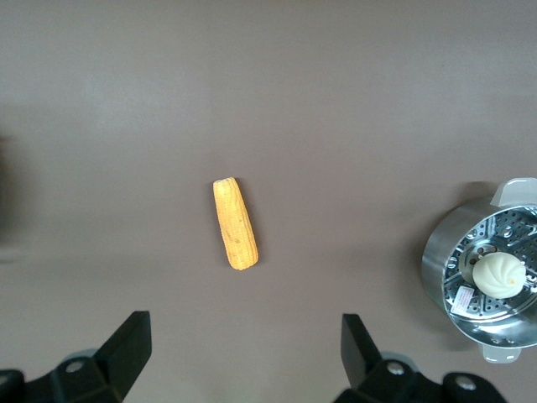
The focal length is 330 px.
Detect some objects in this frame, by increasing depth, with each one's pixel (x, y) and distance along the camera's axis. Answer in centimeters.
- yellow corn cob: [237, 232]; 52.2 cm
- metal steamer pot: [505, 223]; 55.2 cm

